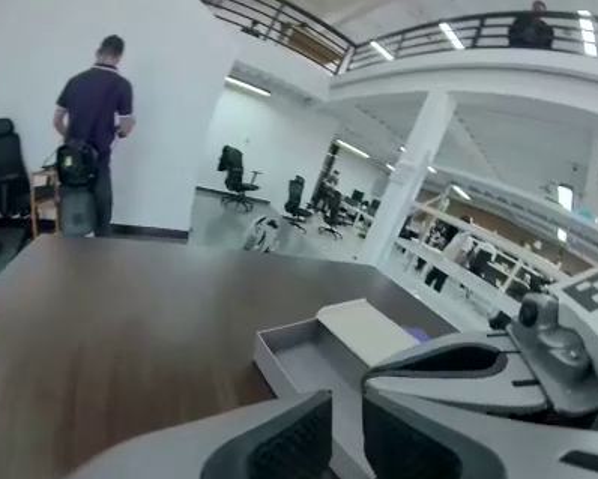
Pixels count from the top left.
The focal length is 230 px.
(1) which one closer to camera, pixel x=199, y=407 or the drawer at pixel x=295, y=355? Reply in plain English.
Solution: When pixel x=199, y=407 and the drawer at pixel x=295, y=355 are compared by distance to the camera, the closer is pixel x=199, y=407.
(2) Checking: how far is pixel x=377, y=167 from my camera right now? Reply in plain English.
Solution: The depth at pixel x=377, y=167 is 19.0 ft.
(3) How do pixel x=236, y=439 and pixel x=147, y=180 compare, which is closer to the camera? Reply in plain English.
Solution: Looking at pixel x=236, y=439 and pixel x=147, y=180, the camera sits closer to pixel x=236, y=439.
